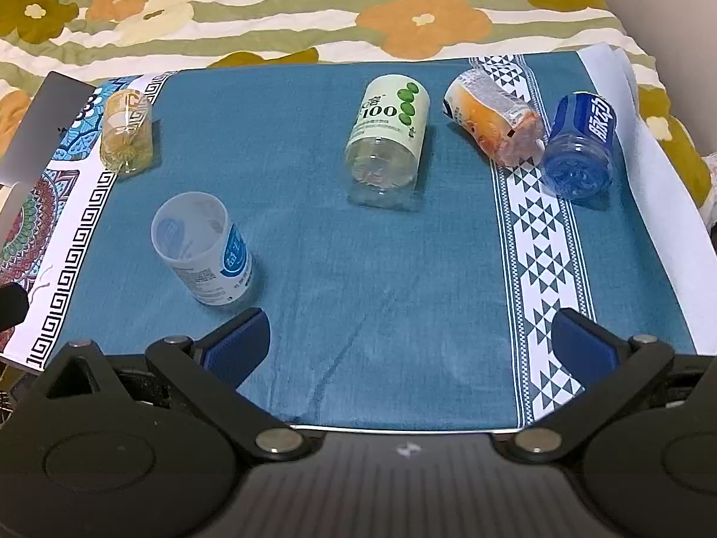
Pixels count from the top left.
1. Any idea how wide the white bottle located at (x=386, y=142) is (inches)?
2.3 in
